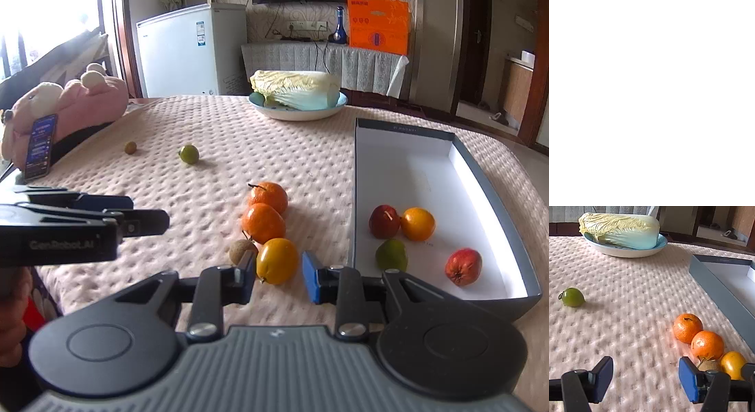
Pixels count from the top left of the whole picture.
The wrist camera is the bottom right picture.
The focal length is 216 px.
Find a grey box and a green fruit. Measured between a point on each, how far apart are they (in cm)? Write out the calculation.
Grey box: pixel (729, 300), depth ≈ 31.5 cm
Green fruit: pixel (572, 296), depth ≈ 28.6 cm
Offset across the image ≈ 23.0 cm
Depth offset = 31.5 - 28.6 = 2.9 cm
Straight-line distance = √(offset across the image² + depth offset²) = √(23.0² + 2.9²) = 23.2 cm
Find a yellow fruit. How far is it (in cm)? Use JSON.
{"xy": [732, 364], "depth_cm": 21.5}
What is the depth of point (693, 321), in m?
0.260
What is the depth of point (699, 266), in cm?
39.9
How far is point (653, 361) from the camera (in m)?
0.238
